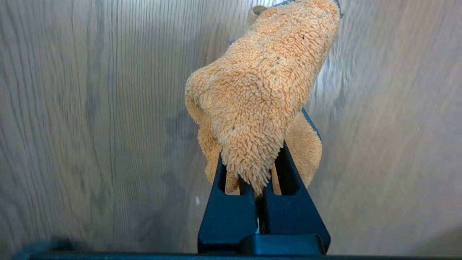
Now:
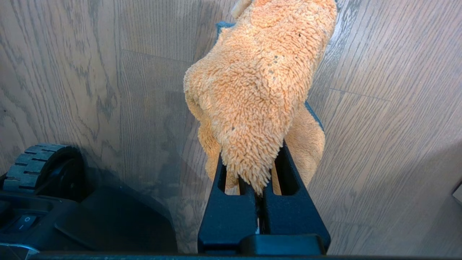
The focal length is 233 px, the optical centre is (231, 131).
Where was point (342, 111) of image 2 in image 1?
[338, 201]
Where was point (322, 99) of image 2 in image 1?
[317, 191]
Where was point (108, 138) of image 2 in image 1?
[101, 232]
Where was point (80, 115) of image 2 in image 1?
[73, 211]
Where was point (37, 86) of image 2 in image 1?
[31, 187]
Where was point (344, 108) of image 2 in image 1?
[339, 198]
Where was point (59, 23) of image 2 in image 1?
[56, 132]
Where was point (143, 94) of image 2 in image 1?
[137, 191]
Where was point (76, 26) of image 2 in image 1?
[72, 134]
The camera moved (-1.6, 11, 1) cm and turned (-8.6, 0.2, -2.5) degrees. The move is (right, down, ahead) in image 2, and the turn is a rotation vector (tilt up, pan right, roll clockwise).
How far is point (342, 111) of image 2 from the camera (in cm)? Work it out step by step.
Match in image 1: (338, 201)
Lens distortion: small
Without the rotation = (338, 201) rotated by (8.6, -0.2, 2.5) degrees = (331, 169)
Shift in y = 169 − 111 = 58 px
Pixels from centre = 169 − 131 = 38 px
Depth = (focal length × move down − pixels from centre × move ahead) ÷ shift = (233 × 11 − 38 × 1) ÷ 58 = (2563 − 38) ÷ 58 = 2525 ÷ 58 = 43.5 cm
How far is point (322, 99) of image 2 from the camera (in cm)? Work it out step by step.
Match in image 1: (317, 191)
Lens distortion: small
Without the rotation = (317, 191) rotated by (8.6, -0.2, 2.5) degrees = (312, 158)
Shift in y = 158 − 99 = 59 px
Pixels from centre = 158 − 131 = 27 px
Depth = (focal length × move down − pixels from centre × move ahead) ÷ shift = (233 × 11 − 27 × 1) ÷ 59 = (2563 − 27) ÷ 59 = 2536 ÷ 59 = 43.0 cm
